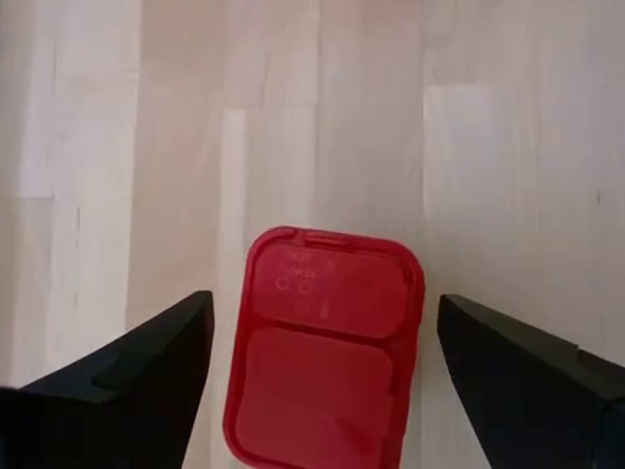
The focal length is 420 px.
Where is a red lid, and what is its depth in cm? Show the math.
Location: (332, 295)
Opposite edges: (236, 341), (413, 366)
Apparent size = √((413 − 236)² + (366 − 341)²) = 179 px
Actual size ≈ 4.7 cm
Depth = focal length × actual size ÷ apparent size = 420 × 4.7 ÷ 179 = 11.0 cm
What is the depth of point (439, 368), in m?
0.181
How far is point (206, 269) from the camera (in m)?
0.208
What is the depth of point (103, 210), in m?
0.223
